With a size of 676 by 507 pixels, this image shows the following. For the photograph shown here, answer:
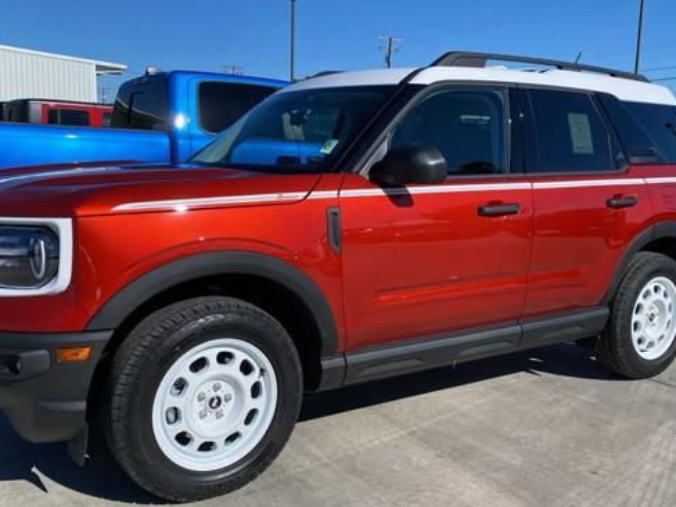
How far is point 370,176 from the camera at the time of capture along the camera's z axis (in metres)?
3.09

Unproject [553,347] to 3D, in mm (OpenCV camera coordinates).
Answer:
(1646, 713, 5227)

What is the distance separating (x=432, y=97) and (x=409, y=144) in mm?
519

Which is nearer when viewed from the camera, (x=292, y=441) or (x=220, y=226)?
(x=220, y=226)

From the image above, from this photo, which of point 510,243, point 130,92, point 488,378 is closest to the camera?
point 510,243

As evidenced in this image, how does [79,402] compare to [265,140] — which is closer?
[79,402]

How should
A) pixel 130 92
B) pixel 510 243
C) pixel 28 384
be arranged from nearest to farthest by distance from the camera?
pixel 28 384
pixel 510 243
pixel 130 92

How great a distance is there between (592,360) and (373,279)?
8.35ft

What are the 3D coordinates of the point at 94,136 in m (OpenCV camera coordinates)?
(-2.08, -1.00, 5.68)

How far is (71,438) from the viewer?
8.59 ft

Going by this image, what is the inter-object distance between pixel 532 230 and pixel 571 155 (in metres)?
0.64

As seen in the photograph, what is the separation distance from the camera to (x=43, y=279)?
2443 mm

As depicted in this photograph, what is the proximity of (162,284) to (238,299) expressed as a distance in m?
0.38

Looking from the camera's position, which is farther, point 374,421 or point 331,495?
point 374,421

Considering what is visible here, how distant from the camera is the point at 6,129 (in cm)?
520

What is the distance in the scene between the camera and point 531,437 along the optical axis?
11.7 ft

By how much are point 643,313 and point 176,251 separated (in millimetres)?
3202

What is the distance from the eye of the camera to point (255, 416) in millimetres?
2950

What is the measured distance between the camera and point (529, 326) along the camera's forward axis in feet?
12.5

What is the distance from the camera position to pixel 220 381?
284cm

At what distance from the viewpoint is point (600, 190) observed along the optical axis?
13.1 feet

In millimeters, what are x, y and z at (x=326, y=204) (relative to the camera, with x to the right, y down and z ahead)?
(-52, -215, 2941)

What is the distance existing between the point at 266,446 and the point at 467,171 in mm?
1695
